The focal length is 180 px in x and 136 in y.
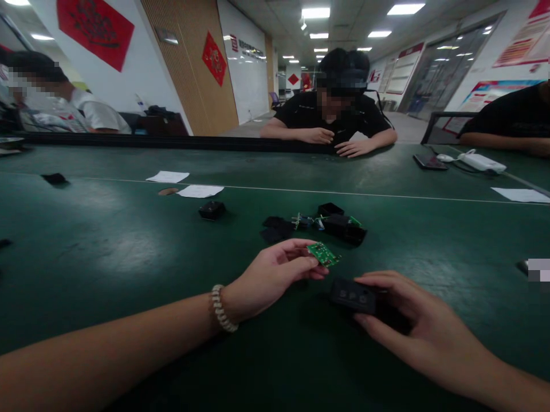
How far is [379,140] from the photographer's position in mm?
729

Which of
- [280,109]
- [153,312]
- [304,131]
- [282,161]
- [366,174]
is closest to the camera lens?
[153,312]

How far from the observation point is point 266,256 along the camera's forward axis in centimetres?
24.0

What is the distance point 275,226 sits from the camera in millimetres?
376

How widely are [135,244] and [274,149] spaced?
631 millimetres

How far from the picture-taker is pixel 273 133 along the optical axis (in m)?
0.827

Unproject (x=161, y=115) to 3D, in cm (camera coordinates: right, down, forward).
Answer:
(-130.4, -140.0, 219.7)

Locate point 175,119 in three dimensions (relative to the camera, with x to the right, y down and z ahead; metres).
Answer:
(-1.200, -1.399, 2.282)

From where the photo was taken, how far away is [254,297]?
0.659ft

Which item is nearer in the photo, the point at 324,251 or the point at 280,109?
the point at 324,251

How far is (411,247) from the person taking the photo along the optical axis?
32.2 cm

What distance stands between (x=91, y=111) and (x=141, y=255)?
159.4 cm

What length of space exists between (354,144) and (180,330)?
80.8cm

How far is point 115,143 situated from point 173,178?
0.544 m

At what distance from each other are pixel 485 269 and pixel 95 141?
1.415 m

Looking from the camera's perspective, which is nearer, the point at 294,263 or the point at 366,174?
the point at 294,263

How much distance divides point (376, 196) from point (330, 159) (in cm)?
31.5

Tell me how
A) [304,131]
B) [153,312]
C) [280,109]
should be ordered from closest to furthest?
[153,312]
[304,131]
[280,109]

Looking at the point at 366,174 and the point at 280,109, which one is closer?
the point at 366,174

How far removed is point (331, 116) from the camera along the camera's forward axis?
34.60 inches

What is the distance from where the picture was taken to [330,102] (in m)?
0.793

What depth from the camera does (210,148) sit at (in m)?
0.796

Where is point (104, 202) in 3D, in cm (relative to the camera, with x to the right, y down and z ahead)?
(-42.0, -1.4, 48.6)
